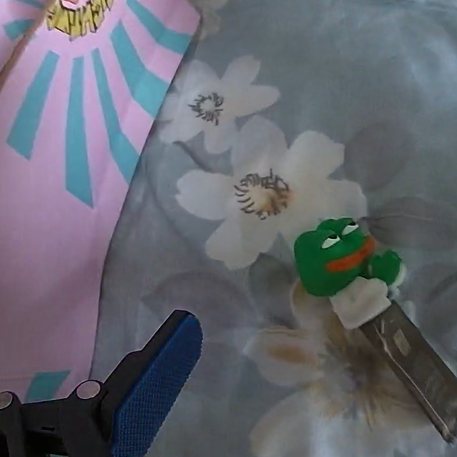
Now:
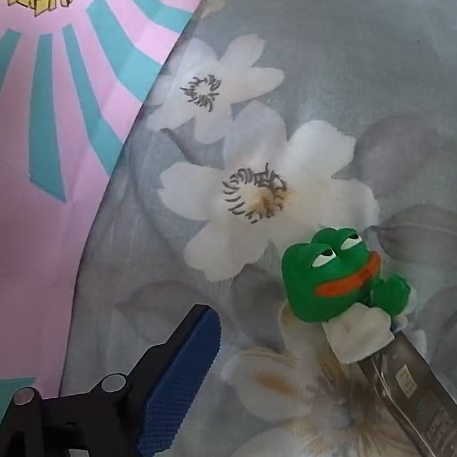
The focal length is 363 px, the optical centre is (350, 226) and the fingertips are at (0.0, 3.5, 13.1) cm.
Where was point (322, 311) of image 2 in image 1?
[331, 285]
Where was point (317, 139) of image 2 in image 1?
[312, 147]
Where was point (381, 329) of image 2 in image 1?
[379, 296]
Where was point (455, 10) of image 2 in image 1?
[425, 28]
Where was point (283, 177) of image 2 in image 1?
[285, 179]
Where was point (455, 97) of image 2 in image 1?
[428, 105]
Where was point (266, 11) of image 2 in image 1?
[259, 34]
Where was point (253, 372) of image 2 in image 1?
[270, 348]
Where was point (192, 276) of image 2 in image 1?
[212, 267]
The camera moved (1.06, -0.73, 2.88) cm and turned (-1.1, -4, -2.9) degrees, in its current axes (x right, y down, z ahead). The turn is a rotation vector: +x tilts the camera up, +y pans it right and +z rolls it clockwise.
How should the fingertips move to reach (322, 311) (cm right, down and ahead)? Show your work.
In image 1: (331, 285)
Lens distortion: small
With the camera's turn undone = (331, 285) rotated by (1.1, 4, 2.9) degrees = (354, 277)
Shift in y = 277 - 311 = -34 px
Pixels from centre = 277 - 226 = 51 px
Depth = (focal length * move down - pixels from centre * move ahead) / shift = (363 * (-0.73) - 51 * 2.88) / (-34) = (-264.99 - 146.88) / (-34) = -411.87 / (-34) = 12.1 cm
Right of the camera = (x - centre x) * depth / focal length = (322 - 350) * 12.1 / 363 = -0.9 cm
Down from the camera = (y - centre y) * depth / focal length = (311 - 226) * 12.1 / 363 = 2.8 cm
From the fingertips = (right, down, depth) - fingertips = (-0.9, 2.8, 12.1) - (0.0, 3.5, 13.1) = (-0.9, -0.7, -1.0) cm
Between the fingers? yes
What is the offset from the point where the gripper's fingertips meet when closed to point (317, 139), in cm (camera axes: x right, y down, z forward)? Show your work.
In image 1: (312, 147)
Lens distortion: small
With the camera's turn undone = (312, 147) rotated by (1.1, 4, 2.9) degrees = (342, 139)
Shift in x = 342 - 317 = 25 px
Pixels from centre = 342 - 350 = -8 px
Depth = (focal length * move right - pixels from centre * move ahead) / shift = (363 * 1.06 - (-8) * 2.88) / 25 = (384.78 - (-23.04)) / 25 = 407.82 / 25 = 16.3 cm
Right of the camera = (x - centre x) * depth / focal length = (317 - 350) * 16.3 / 363 = -1.5 cm
Down from the camera = (y - centre y) * depth / focal length = (139 - 226) * 16.3 / 363 = -3.9 cm
From the fingertips = (right, down, depth) - fingertips = (-1.5, -3.9, 16.3) - (0.0, 3.5, 13.1) = (-1.5, -7.4, 3.2) cm
Between the fingers? no
